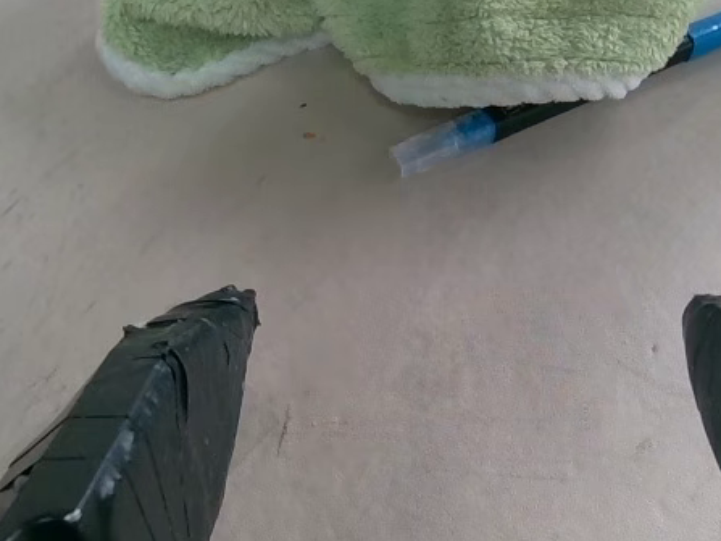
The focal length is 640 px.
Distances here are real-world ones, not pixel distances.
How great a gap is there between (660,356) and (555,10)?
0.098 metres

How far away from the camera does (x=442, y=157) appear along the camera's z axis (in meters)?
0.184

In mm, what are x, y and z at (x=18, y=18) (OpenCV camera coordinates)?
(-125, -92, 238)

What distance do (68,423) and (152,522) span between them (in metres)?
0.013

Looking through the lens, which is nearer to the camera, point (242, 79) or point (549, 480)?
point (549, 480)

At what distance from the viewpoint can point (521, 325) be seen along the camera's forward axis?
0.504 feet

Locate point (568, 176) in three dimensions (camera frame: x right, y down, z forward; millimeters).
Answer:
(59, -27, 178)

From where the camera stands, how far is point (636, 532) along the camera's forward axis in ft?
0.405

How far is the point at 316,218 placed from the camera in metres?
0.178

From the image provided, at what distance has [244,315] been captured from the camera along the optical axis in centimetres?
9.9

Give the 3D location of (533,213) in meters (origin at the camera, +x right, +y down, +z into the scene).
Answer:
(0.048, -0.015, 0.172)

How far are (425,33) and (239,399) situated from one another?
0.135 metres

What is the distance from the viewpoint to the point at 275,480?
0.457ft

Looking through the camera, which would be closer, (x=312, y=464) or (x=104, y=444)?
(x=104, y=444)

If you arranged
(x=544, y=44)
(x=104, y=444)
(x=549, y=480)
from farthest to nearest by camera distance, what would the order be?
(x=544, y=44)
(x=549, y=480)
(x=104, y=444)

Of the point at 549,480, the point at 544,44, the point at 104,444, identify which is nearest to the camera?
the point at 104,444

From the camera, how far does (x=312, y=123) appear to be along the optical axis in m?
0.196

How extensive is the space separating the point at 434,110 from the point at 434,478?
0.110 metres

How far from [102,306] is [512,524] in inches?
4.44

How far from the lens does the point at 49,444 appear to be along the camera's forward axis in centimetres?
6.3

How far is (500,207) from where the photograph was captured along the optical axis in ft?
0.572

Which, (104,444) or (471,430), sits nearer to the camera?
(104,444)

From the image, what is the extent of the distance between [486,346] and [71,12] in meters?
0.196
